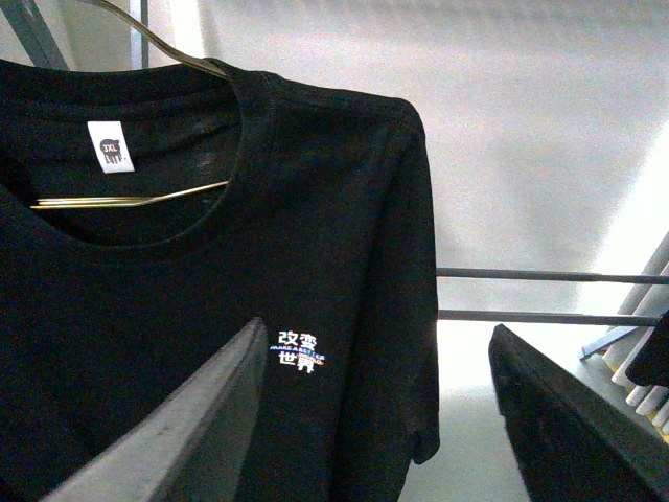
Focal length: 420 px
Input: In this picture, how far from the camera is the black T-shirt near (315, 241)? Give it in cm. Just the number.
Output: 27.1
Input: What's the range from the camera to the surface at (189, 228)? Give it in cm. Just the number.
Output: 24.8
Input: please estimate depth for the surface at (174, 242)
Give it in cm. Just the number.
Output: 25.3
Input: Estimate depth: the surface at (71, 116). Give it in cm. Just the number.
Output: 23.0
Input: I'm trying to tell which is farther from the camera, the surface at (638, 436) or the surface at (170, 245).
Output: surface at (170, 245)
